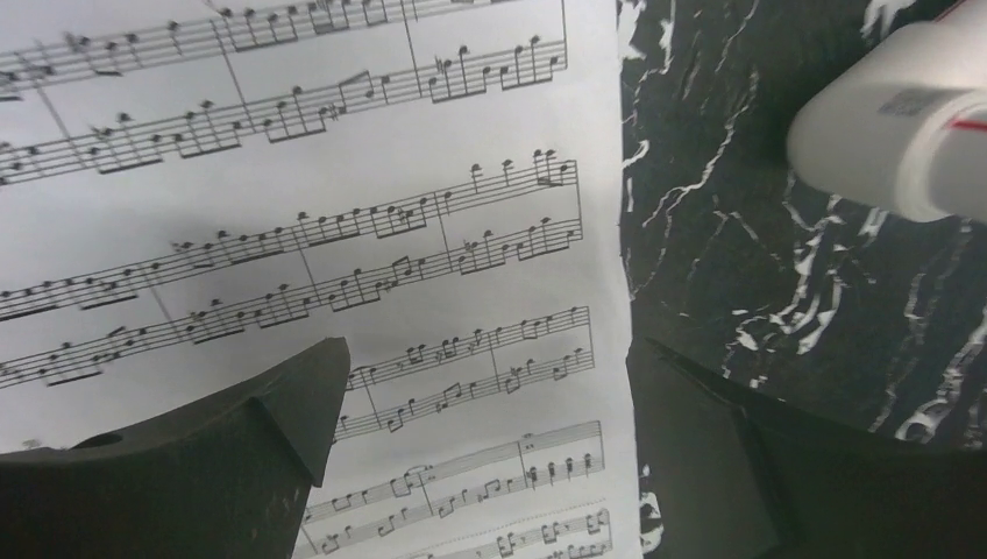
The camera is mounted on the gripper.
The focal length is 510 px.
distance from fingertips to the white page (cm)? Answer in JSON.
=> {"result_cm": 9.5}
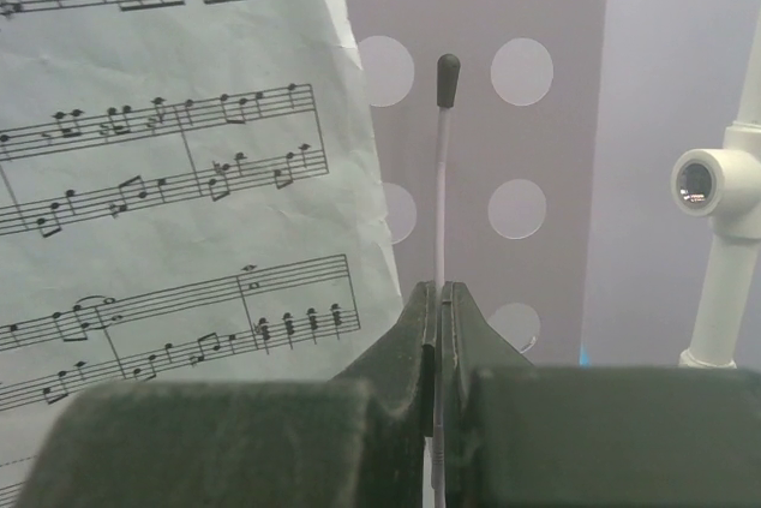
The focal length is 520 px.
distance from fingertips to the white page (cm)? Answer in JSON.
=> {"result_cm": 8.0}
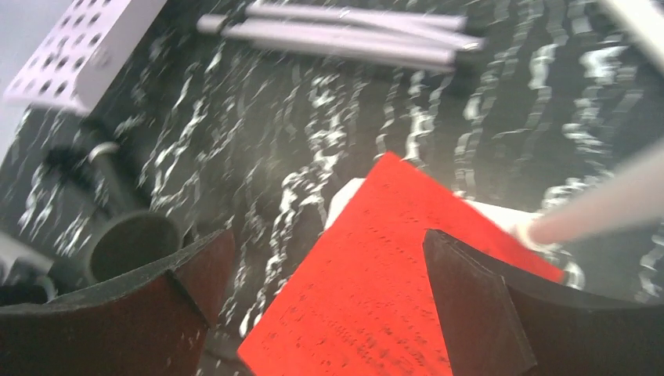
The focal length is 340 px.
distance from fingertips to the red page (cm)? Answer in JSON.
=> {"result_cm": 25.2}
